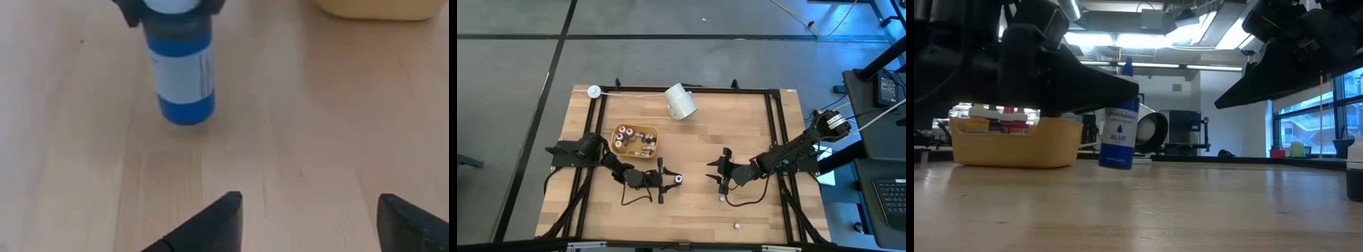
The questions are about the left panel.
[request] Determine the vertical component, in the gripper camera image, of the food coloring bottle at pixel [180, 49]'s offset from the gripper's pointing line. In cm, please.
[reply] 3.8 cm up.
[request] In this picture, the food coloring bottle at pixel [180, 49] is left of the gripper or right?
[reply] Left!
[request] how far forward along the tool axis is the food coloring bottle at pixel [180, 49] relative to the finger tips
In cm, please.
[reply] 10.0 cm from the fingertips.
